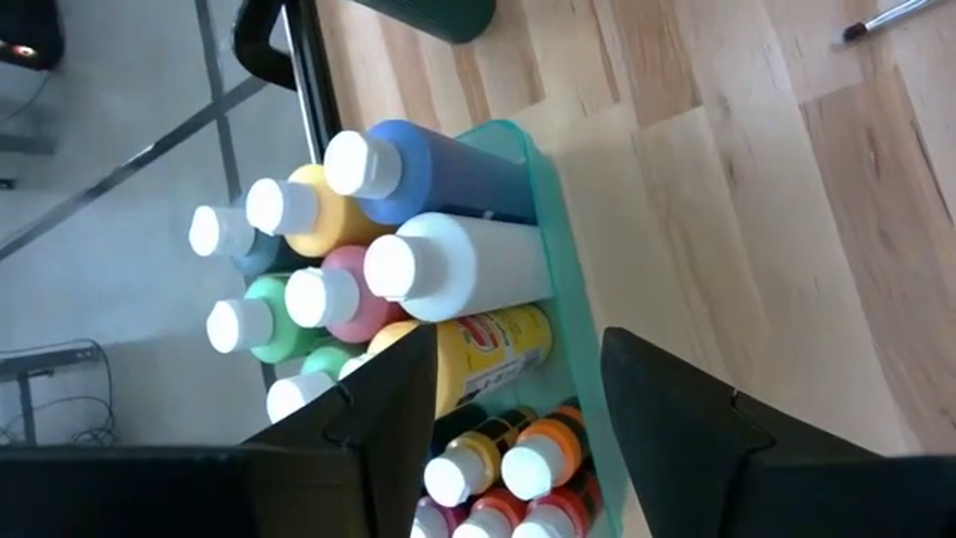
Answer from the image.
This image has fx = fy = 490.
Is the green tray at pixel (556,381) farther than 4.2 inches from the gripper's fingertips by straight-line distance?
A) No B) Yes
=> B
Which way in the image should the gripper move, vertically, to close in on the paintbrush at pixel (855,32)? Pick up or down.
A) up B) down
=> A
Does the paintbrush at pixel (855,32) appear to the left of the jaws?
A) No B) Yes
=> A
